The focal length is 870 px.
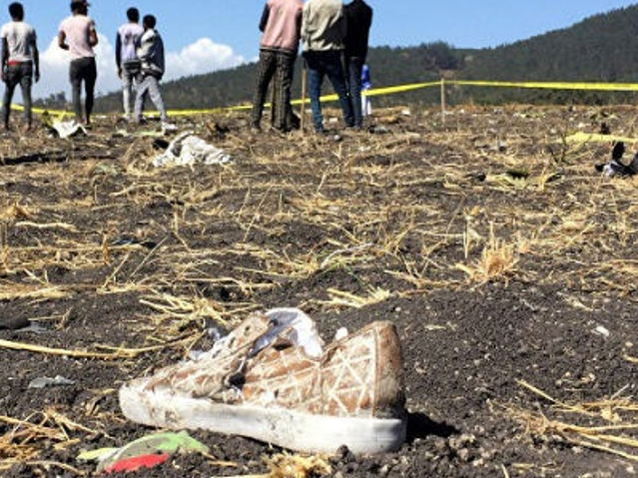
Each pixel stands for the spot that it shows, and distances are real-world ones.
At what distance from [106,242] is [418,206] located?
175 centimetres

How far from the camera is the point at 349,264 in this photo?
3.28 metres

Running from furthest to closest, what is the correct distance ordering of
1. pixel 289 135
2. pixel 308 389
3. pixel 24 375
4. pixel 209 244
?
pixel 289 135 → pixel 209 244 → pixel 24 375 → pixel 308 389

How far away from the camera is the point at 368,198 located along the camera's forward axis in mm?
4873

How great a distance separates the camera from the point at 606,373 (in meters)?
2.25

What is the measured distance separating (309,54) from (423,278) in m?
5.95

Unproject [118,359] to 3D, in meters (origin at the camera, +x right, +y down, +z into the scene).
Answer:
(-0.56, 0.34, 2.39)

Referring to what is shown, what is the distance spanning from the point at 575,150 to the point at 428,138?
1.61m

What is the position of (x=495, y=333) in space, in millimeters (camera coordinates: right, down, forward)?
(486, 263, 2443)

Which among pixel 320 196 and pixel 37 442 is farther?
pixel 320 196

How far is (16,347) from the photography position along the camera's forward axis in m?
2.42

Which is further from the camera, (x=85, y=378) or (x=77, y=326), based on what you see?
(x=77, y=326)

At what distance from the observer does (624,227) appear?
4017 mm

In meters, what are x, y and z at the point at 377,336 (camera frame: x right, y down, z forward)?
(0.12, 0.20, 1.81)

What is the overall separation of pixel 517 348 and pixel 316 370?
75 centimetres

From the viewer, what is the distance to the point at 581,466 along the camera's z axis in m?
1.74

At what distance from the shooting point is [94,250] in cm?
358

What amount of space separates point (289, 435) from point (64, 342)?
0.98 meters

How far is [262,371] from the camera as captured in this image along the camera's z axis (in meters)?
1.92

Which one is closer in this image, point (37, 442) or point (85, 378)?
point (37, 442)

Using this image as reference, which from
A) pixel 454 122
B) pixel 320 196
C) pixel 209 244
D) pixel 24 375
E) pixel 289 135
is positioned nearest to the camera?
pixel 24 375

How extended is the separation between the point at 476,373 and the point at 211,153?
4.52m

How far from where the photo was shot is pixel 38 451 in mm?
1873
